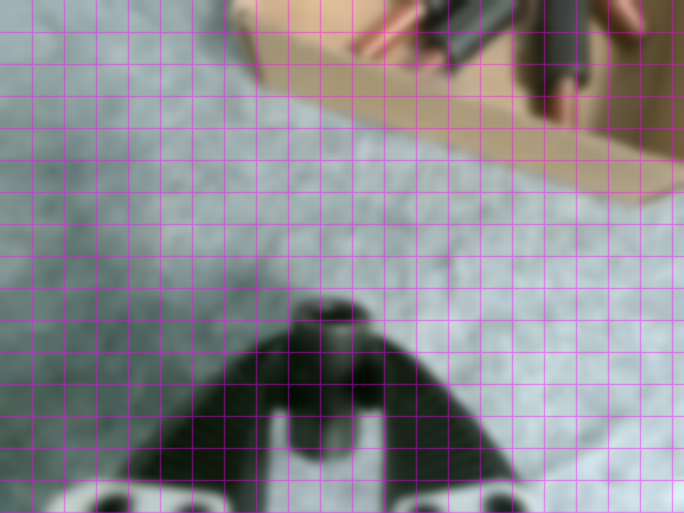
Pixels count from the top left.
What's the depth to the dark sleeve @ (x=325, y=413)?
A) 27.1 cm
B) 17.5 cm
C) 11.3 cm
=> C)
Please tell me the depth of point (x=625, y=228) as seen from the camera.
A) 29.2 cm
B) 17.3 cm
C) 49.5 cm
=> B)
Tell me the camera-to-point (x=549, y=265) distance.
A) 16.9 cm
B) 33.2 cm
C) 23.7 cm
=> A)
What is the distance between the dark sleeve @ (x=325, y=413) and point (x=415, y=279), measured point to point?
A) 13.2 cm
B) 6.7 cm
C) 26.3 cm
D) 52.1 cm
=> B)
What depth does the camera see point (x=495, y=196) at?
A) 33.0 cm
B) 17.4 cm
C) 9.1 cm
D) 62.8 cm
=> B)
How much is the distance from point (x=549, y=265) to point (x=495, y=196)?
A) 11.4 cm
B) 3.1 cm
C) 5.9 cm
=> B)
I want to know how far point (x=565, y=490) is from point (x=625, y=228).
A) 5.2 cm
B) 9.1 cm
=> B)
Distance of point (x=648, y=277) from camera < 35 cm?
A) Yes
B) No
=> A)
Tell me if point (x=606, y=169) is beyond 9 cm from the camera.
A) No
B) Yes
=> B)
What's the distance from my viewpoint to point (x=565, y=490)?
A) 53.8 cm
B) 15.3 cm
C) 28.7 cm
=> B)
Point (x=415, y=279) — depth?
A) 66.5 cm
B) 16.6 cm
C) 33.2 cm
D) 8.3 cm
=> B)
